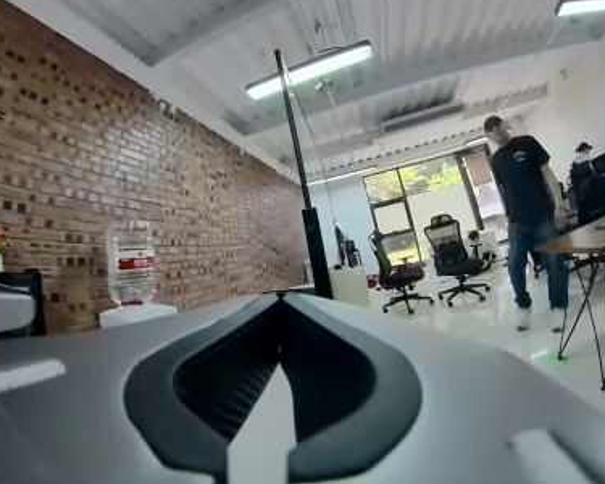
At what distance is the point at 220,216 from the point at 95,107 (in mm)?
1250

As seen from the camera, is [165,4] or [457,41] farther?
[457,41]

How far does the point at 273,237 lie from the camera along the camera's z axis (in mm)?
2916

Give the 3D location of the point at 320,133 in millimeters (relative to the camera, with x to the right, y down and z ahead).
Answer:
(270, -1546, 3245)

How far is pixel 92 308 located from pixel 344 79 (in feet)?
9.074

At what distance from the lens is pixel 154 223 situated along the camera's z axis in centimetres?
133.3

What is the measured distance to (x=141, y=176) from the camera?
4.103ft

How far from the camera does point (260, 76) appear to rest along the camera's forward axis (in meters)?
1.887

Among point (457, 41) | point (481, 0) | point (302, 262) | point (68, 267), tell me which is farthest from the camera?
point (302, 262)

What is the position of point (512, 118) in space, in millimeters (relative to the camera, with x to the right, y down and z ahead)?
(4144, -2095, 3501)

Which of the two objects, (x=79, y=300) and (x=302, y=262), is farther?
(x=302, y=262)

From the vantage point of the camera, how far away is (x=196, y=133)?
177.9cm

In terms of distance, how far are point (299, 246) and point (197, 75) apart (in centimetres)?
264.8

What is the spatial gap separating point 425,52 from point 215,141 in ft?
7.648

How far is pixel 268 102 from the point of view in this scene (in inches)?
91.39

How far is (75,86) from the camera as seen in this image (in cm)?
78.5

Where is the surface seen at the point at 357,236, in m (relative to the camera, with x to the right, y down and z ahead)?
(0.915, -0.078, 4.089)

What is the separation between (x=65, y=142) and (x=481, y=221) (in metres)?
5.338

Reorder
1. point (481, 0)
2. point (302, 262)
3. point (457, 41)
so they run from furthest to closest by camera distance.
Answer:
point (302, 262)
point (457, 41)
point (481, 0)

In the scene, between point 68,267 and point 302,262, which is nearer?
point 68,267

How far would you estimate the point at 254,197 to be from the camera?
8.602 ft

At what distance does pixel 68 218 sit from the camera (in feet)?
2.748

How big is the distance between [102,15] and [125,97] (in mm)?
633
